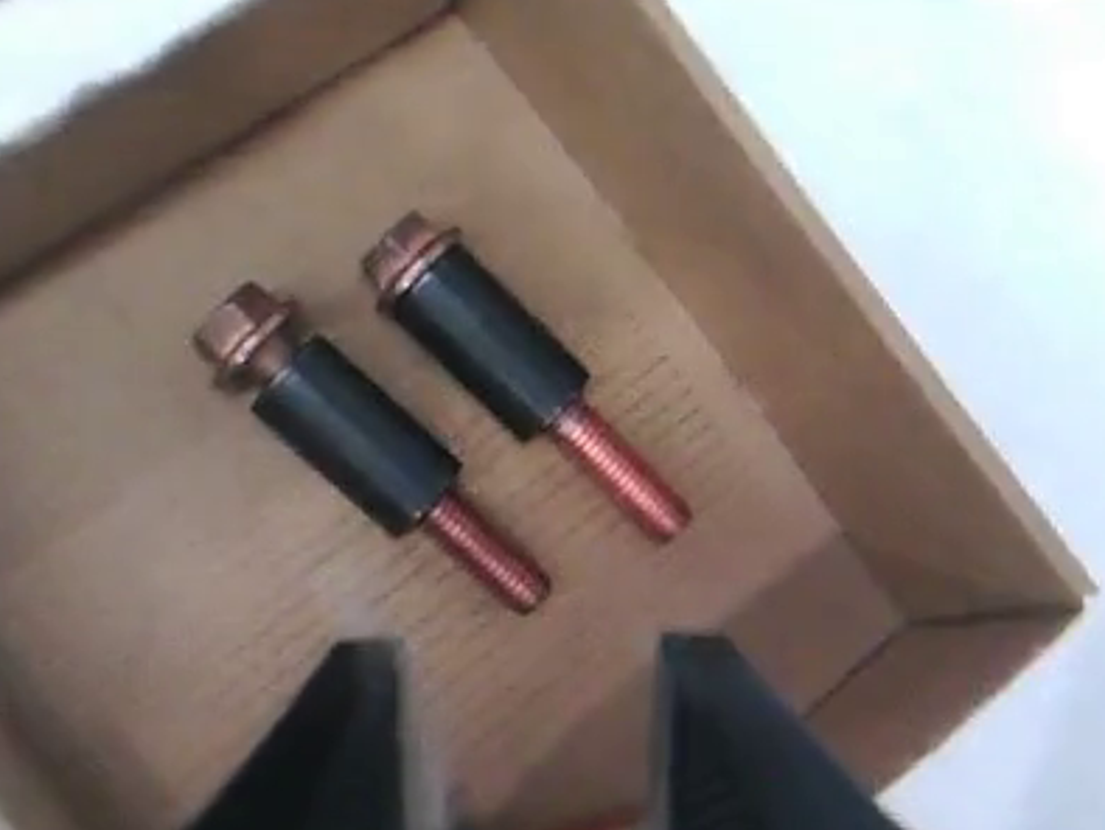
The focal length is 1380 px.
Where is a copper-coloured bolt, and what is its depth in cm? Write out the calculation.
Location: (427, 279)
Opposite edges: (499, 415), (565, 350)
Span in the image = √((565 - 499)² + (415 - 350)²) = 93 px
Actual span ≈ 1.9 cm
Depth = focal length · actual span / span in the image = 1380 · 1.9 / 93 = 28.2 cm
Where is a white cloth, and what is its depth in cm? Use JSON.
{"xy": [1058, 1], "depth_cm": 33.7}
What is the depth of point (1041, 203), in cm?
32.4
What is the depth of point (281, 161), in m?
0.286
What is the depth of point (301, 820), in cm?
8.5
